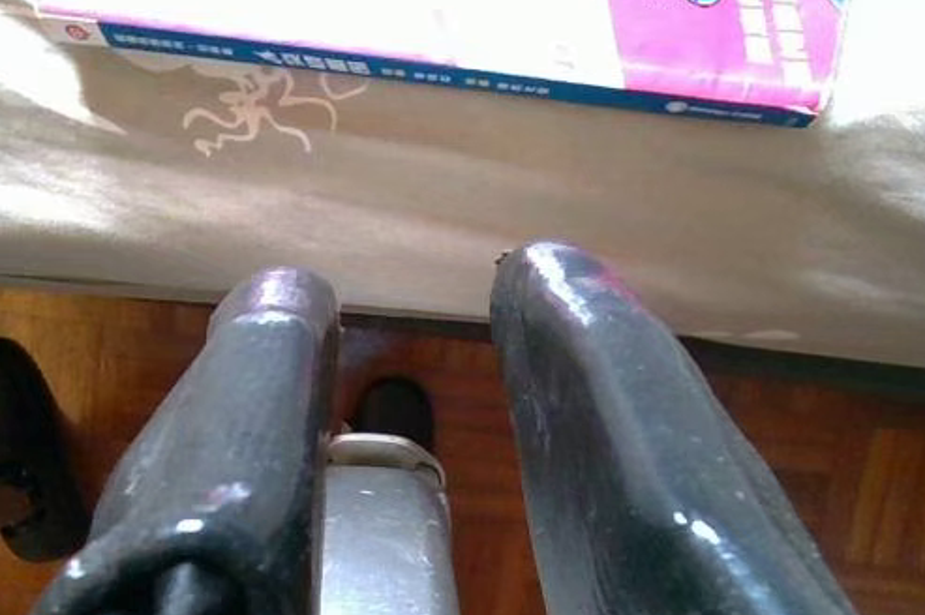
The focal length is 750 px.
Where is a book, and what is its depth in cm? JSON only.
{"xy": [439, 14], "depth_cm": 21.1}
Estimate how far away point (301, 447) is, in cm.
6.2
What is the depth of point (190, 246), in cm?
26.5
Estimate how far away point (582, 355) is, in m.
0.069
